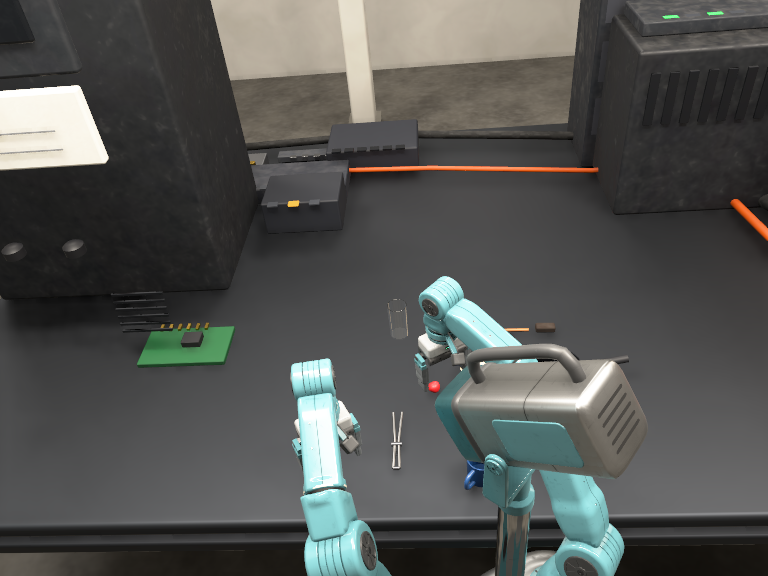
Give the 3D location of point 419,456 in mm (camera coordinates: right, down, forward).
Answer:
(92, 439, 1685)

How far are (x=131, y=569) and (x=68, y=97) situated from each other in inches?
69.23

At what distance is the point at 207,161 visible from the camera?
6.948 feet

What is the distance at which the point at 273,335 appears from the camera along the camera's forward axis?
2.09 meters

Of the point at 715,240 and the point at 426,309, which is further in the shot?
the point at 715,240

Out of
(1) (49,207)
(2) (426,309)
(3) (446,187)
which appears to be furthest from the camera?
(3) (446,187)

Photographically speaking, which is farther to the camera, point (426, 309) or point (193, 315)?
point (193, 315)

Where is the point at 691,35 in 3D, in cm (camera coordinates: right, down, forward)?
(100.2, -82.3, 210.9)

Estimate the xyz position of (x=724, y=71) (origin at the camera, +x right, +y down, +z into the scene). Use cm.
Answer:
(108.9, -69.2, 207.0)

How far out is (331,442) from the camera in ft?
3.37

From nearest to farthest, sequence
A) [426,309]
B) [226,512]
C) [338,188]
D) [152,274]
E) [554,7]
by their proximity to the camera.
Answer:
[426,309] → [226,512] → [152,274] → [338,188] → [554,7]

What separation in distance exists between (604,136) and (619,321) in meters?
0.86

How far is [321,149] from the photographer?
9.821 feet

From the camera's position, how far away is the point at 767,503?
1.50 metres

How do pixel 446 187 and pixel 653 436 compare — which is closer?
pixel 653 436

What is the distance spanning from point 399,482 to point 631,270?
1.11 metres

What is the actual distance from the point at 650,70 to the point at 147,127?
157.4cm

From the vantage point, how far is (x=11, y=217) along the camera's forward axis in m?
2.12

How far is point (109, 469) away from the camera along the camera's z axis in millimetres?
1739

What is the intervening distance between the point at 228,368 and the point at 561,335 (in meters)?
1.03

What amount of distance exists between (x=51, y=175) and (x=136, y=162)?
283 mm

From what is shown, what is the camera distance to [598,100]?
252.9cm

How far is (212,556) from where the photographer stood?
2433 millimetres
